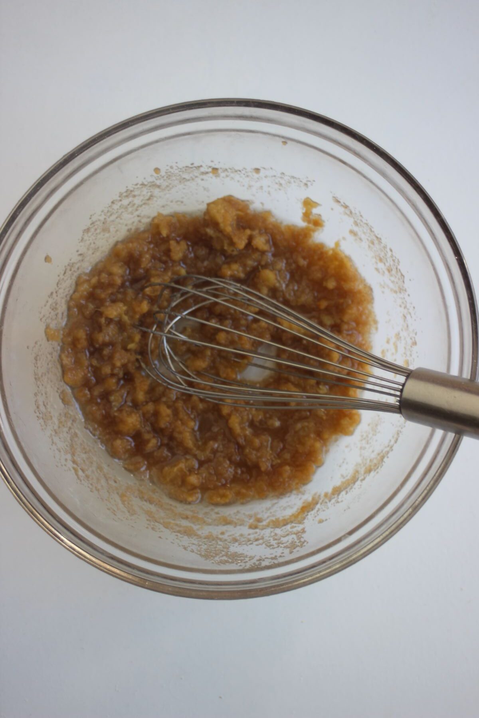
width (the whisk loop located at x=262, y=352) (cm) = 4.8
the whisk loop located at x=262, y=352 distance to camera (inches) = 12.9
